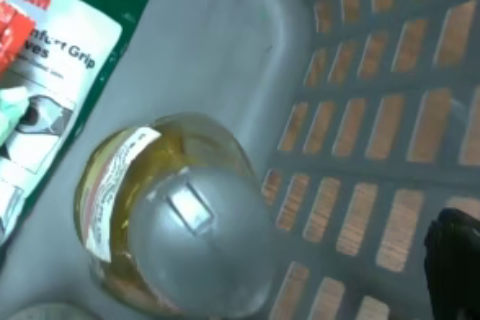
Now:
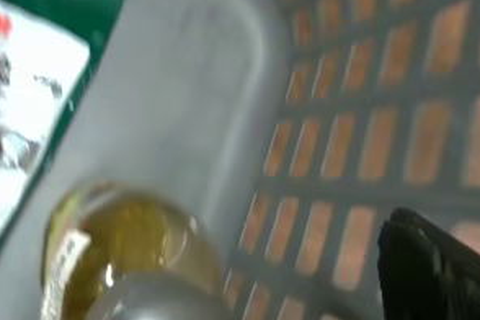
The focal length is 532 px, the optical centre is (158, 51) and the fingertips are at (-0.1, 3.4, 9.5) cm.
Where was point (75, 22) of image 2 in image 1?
[109, 1]
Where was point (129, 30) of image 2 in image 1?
[160, 10]
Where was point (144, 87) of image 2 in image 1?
[171, 64]
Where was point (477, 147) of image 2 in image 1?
[474, 132]
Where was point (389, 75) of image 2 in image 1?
[400, 64]
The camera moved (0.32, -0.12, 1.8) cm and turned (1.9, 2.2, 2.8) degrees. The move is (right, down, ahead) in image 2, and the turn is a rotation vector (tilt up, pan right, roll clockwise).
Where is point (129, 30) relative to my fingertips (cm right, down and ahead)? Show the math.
Match in image 1: (160, 10)
Lens distortion: small
Without the rotation = (160, 10) rotated by (-1.9, -2.2, -2.8) degrees = (138, 28)
Shift in x = 138 − 129 = 9 px, too small to triangulate
Estimated depth ≈ 27.1 cm
Right of the camera = (x − centre x) × depth ÷ focal length = (129 − 158) × 27.1 ÷ 532 = -1.5 cm
Down from the camera = (y − centre y) × depth ÷ focal length = (30 − 51) × 27.1 ÷ 532 = -1.1 cm
Offset = (right, down, depth) − fingertips = (-1.5, -1.1, 27.1) − (-0.1, 3.4, 9.5) = (-1.4, -4.5, 17.6) cm
If I closed now, would that point be between the fingertips? no
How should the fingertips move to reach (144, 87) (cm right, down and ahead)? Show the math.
Match in image 1: (171, 64)
Lens distortion: small
Without the rotation = (171, 64) rotated by (-1.9, -2.2, -2.8) degrees = (152, 82)
Shift in x = 152 − 144 = 8 px, too small to triangulate
Estimated depth ≈ 26.6 cm
Right of the camera = (x − centre x) × depth ÷ focal length = (144 − 158) × 26.6 ÷ 532 = -0.7 cm
Down from the camera = (y − centre y) × depth ÷ focal length = (87 − 51) × 26.6 ÷ 532 = 1.8 cm
Offset = (right, down, depth) − fingertips = (-0.7, 1.8, 26.6) − (-0.1, 3.4, 9.5) = (-0.6, -1.6, 17.1) cm
If I closed now, would that point be between the fingertips? no
